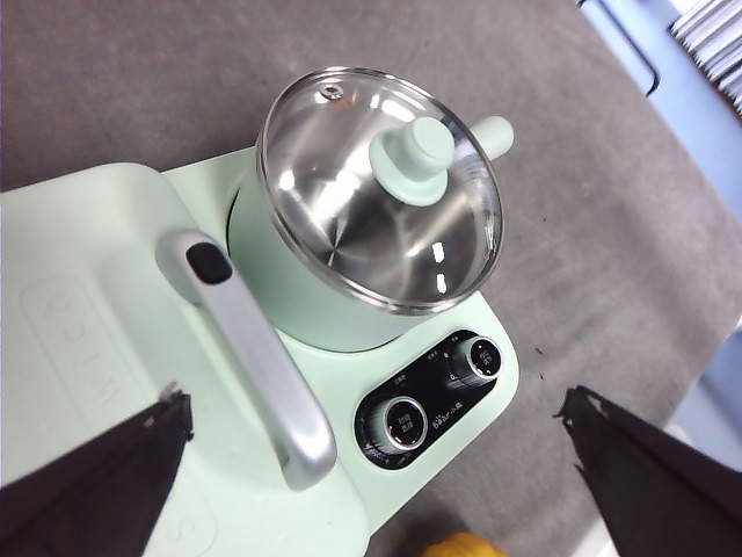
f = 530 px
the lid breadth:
15.4 cm.
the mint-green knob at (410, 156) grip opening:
4.3 cm.
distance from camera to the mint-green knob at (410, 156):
27.0 cm.
